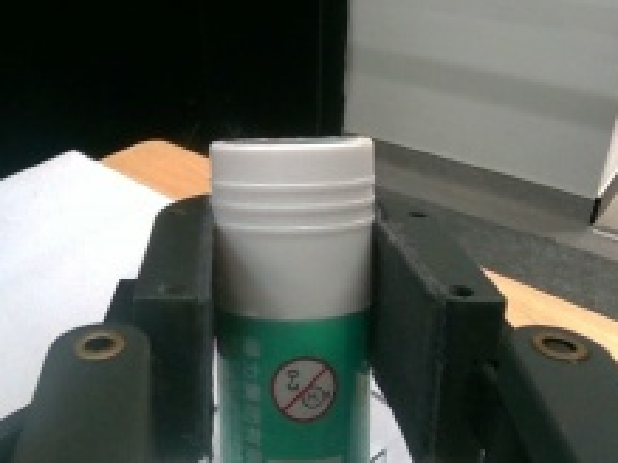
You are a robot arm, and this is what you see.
Prompt: Give me the depth of the point at column 176, row 91.
a: 12011 mm
b: 5658 mm
c: 2665 mm
d: 1255 mm
Response: d

Prompt: Ranking the point at column 77, row 272 and the green glue stick near column 292, row 343 by distance from the camera, which comes out farther?
a: the point at column 77, row 272
b: the green glue stick near column 292, row 343
Response: a

Prompt: Report the depth value at the point at column 424, row 300.
a: 381 mm
b: 80 mm
c: 174 mm
d: 36 mm
Response: b

Prompt: Along the viewing direction, how far away is the point at column 190, row 300?
a: 18 mm
b: 36 mm
c: 73 mm
d: 9 mm
Response: c

Prompt: What is the Euclidean distance between the point at column 275, row 43 and the green glue stick near column 292, row 343?
a: 772 mm
b: 1282 mm
Response: b

Prompt: Which sits closer to the camera, the point at column 275, row 43 or the point at column 280, row 309, in this frame?
a: the point at column 280, row 309
b: the point at column 275, row 43
Response: a

Prompt: What distance separates the point at column 134, row 7 from the camera?
a: 1088 mm
b: 641 mm
Response: a

